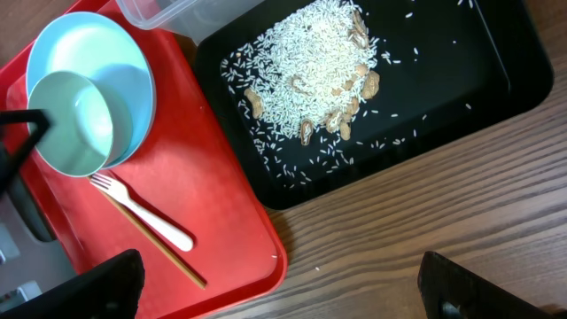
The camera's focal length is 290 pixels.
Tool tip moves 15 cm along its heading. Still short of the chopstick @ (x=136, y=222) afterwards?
Yes
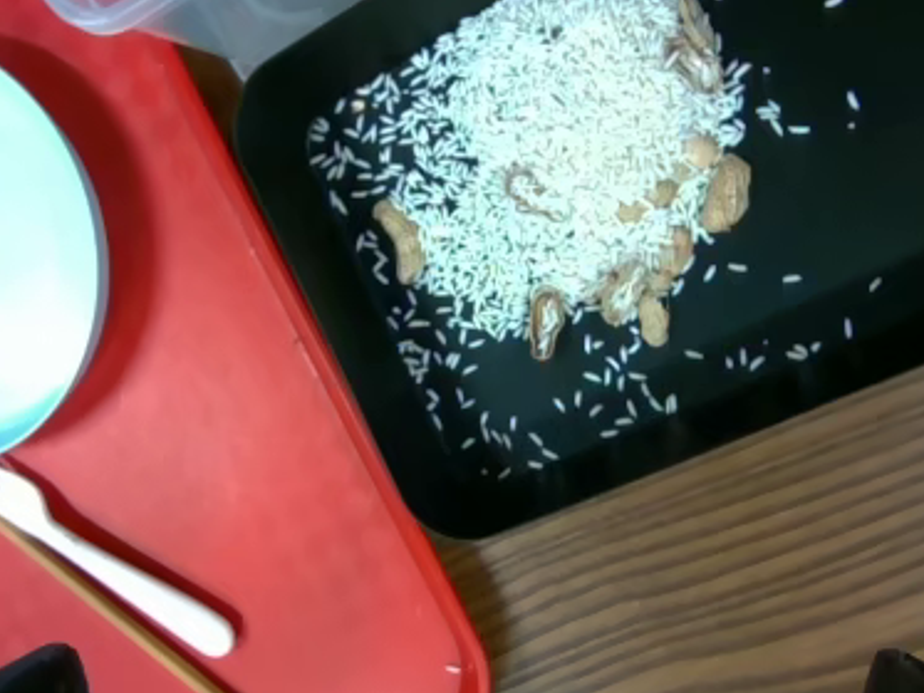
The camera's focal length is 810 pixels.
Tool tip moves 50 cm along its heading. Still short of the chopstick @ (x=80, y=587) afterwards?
No
